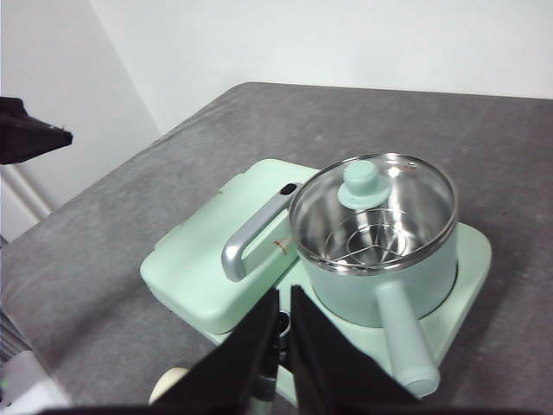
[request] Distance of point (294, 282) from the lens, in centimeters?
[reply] Approx. 44.2 cm.
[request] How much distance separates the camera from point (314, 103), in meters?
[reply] Approx. 0.891 m.
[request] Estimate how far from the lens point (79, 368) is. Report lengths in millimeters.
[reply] Approx. 510 mm.
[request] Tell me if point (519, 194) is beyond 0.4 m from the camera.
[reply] Yep.
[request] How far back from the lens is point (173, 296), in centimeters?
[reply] Approx. 44.1 cm.
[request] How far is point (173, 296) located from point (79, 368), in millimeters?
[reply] Approx. 192 mm.
